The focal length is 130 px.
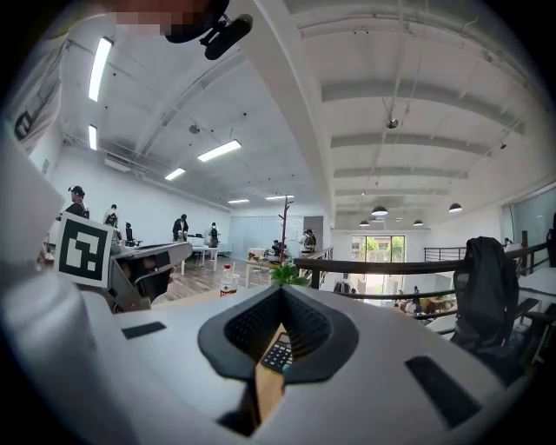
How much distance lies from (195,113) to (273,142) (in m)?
2.12

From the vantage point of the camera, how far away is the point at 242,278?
12.423 feet

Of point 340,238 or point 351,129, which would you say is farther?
point 340,238

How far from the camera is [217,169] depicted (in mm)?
4821

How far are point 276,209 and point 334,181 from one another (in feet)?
9.97

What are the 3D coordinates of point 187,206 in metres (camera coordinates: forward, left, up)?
(5.401, 4.377, 0.680)

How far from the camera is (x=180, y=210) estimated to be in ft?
16.73

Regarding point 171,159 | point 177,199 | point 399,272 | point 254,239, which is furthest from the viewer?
point 254,239

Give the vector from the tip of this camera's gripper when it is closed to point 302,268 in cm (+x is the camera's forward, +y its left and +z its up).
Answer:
(86.4, -17.7, -31.0)

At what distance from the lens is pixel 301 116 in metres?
0.92

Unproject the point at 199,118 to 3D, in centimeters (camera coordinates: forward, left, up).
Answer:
(235.9, 192.8, 243.1)

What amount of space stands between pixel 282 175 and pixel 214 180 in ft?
10.98

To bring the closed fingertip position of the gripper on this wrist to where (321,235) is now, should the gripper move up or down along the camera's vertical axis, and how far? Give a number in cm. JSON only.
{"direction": "down", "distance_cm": 58.1}

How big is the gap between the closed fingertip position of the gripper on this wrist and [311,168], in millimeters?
1829

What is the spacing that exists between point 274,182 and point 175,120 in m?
4.31

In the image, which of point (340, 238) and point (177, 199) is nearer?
point (177, 199)

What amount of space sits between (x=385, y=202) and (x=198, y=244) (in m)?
8.35

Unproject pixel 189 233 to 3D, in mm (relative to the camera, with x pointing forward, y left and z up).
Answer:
(5477, 4278, -588)

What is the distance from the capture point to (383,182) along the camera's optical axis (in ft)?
14.56

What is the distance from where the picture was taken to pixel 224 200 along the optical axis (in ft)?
21.94

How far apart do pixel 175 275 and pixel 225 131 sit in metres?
4.09

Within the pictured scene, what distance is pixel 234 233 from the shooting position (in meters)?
7.24

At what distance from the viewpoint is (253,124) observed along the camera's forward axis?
273.1cm

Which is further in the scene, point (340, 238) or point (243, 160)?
point (340, 238)

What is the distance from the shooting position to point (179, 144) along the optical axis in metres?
3.17

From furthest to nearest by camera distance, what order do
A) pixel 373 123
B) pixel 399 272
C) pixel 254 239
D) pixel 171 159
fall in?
pixel 254 239 → pixel 171 159 → pixel 373 123 → pixel 399 272

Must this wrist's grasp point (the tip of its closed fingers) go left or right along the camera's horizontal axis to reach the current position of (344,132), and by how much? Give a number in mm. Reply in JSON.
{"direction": "right", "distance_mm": 1622}
